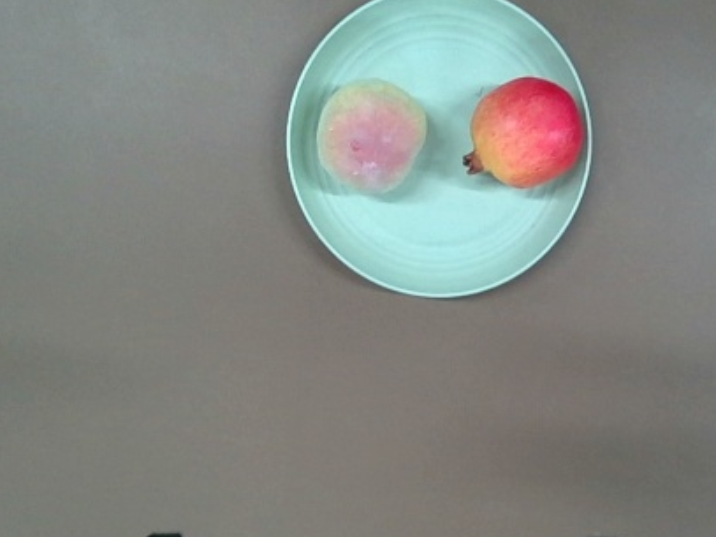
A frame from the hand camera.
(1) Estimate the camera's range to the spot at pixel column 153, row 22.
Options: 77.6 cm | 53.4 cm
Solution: 53.4 cm
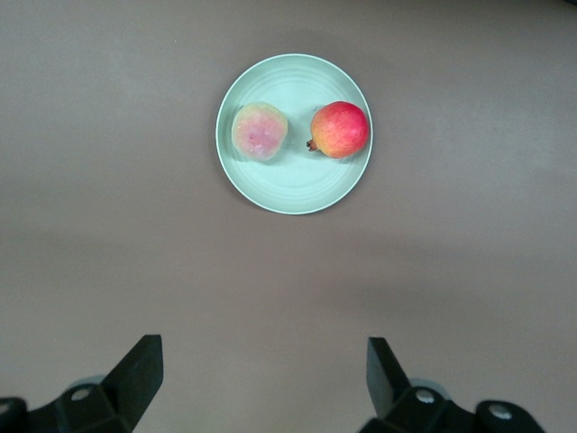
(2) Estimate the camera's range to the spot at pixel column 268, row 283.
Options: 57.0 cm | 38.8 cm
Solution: 57.0 cm
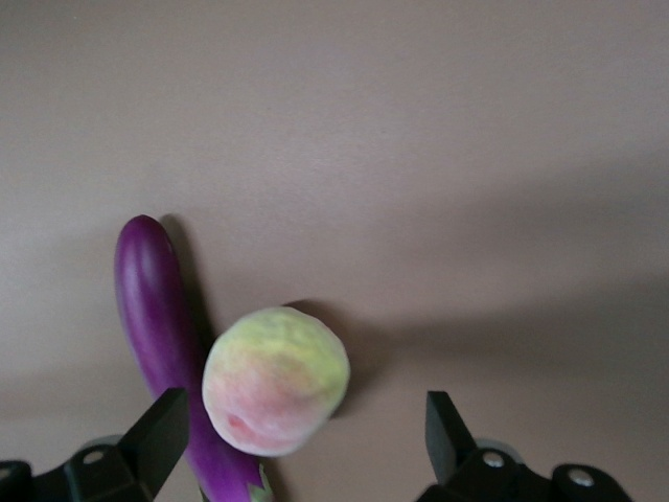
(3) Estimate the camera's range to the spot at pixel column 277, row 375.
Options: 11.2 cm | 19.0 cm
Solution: 19.0 cm
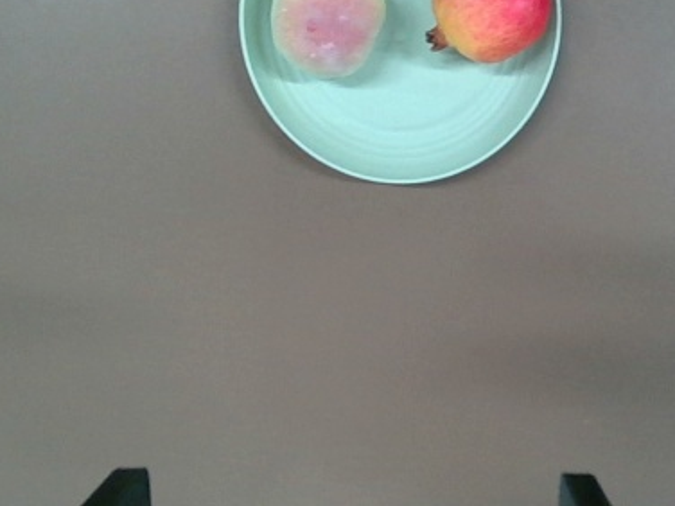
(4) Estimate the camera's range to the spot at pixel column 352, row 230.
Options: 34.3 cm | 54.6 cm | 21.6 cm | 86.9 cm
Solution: 54.6 cm
